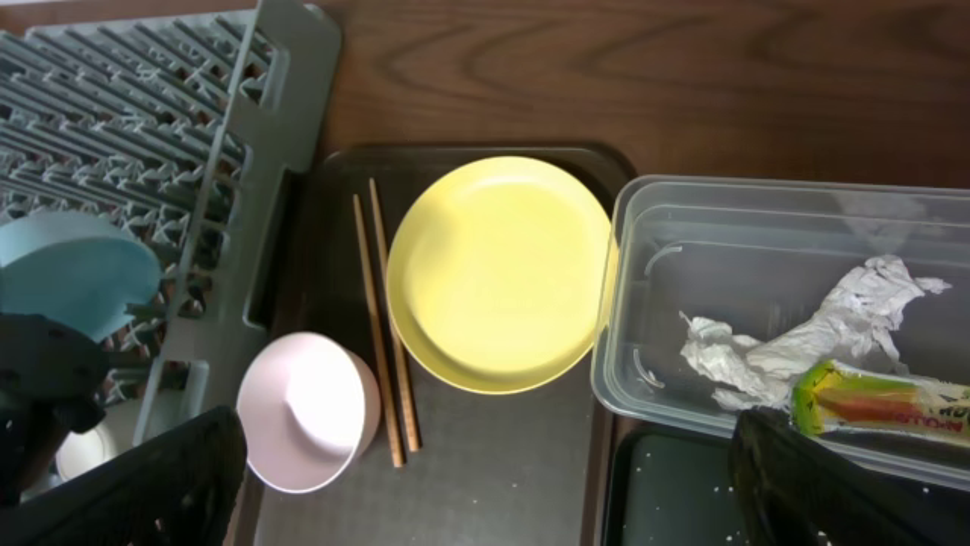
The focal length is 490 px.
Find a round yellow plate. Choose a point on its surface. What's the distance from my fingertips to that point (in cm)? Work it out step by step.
Where the fingertips would meet: at (479, 451), depth ≈ 9.5 cm
Round yellow plate: at (496, 263), depth ≈ 40.1 cm
Ahead = object depth - fingertip depth = 40.1 - 9.5 = 30.6 cm
Right of the fingertips ≈ 1.3 cm
Down from the fingertips ≈ -4.1 cm
Total distance = sqrt(ahead^2 + right^2 + down^2) = sqrt(30.6^2 + 1.3^2 + (-4.1)^2) = 30.9 cm
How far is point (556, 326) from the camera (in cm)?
37.4
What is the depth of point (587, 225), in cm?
37.9
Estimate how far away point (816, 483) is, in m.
0.071
